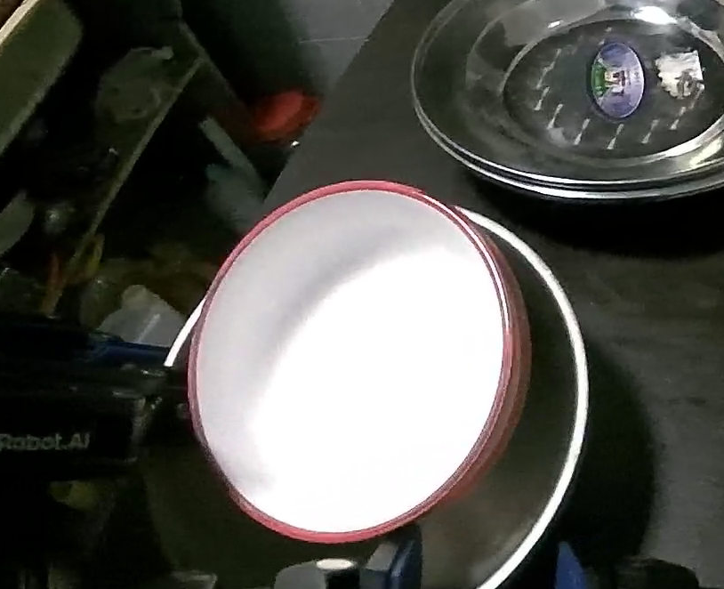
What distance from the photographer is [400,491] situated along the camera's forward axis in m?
0.131

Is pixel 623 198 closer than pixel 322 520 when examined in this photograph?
No

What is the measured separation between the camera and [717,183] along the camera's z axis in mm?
178

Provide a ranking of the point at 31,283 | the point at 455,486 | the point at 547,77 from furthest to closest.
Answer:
the point at 31,283
the point at 547,77
the point at 455,486

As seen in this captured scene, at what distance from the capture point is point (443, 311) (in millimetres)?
146

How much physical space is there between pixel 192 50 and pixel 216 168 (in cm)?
26.2

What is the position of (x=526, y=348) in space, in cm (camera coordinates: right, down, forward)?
(3.4, 1.1, 13.1)

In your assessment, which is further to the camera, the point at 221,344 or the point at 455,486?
the point at 221,344

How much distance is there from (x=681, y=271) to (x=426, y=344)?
10.9 centimetres

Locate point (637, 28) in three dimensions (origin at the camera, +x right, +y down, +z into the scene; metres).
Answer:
(0.116, -0.121, 0.256)

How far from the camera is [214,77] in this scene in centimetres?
127.6

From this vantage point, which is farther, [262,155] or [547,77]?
[262,155]

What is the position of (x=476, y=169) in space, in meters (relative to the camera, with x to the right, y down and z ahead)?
(0.038, -0.043, 0.219)

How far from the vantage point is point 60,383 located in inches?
5.24

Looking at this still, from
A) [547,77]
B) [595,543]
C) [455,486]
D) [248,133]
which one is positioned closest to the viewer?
[455,486]

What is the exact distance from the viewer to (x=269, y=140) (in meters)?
1.318

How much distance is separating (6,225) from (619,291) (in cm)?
101.5

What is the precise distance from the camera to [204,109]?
135.2cm

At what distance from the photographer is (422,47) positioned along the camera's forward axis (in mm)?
266

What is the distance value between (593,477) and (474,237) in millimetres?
91

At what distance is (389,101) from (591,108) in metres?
0.102

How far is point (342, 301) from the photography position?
0.165m

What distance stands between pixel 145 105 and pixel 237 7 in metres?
0.285
